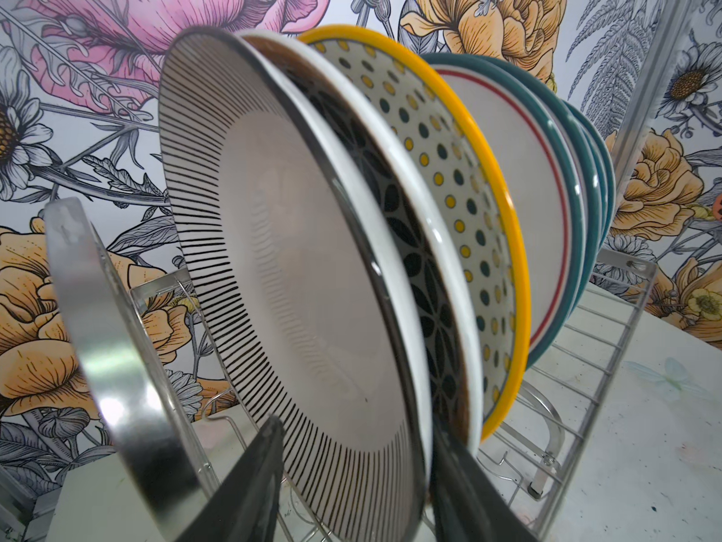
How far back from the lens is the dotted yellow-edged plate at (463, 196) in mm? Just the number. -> 98
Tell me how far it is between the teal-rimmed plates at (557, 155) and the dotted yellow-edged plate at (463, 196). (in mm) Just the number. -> 69
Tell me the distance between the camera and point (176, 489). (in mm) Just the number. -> 82
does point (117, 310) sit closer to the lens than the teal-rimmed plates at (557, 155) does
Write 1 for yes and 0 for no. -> 1
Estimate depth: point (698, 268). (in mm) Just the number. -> 660
